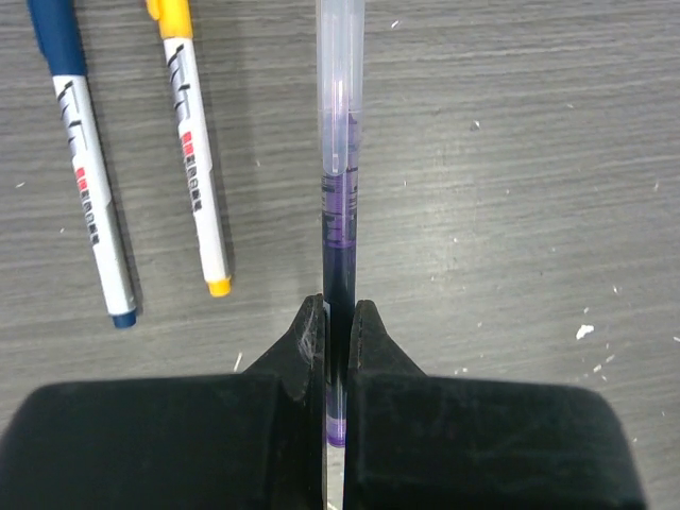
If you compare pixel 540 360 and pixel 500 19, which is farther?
pixel 540 360

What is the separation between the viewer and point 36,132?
0.156m

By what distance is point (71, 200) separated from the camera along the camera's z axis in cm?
16.5

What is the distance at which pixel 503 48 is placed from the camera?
0.172 meters

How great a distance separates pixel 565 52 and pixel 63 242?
226mm

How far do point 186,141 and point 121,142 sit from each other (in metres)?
0.029

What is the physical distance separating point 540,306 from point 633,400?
0.327 ft

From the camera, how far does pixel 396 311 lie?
8.02 inches

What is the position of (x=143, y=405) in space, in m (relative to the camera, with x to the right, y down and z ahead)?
(-0.018, 0.013, 0.037)

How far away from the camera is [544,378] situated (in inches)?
9.13

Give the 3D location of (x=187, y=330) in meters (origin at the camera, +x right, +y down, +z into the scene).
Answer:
(-0.070, 0.034, 0.190)

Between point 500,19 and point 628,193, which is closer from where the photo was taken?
point 500,19

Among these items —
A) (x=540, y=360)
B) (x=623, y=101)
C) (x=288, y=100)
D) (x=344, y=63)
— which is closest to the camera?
(x=344, y=63)

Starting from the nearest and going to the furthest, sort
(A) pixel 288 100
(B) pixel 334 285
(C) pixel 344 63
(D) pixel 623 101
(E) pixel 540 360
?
(C) pixel 344 63 < (B) pixel 334 285 < (A) pixel 288 100 < (D) pixel 623 101 < (E) pixel 540 360

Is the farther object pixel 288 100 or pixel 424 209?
pixel 424 209

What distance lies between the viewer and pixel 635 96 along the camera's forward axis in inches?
7.40

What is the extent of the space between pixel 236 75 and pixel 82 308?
119 mm

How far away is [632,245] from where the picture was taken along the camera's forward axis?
21.3 centimetres

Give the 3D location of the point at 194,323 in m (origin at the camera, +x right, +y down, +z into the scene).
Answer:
(-0.066, 0.030, 0.190)

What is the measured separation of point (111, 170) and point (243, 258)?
6.3 cm

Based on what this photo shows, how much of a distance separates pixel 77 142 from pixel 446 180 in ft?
0.487

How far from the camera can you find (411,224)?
0.191 metres

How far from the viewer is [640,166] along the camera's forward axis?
7.86 inches
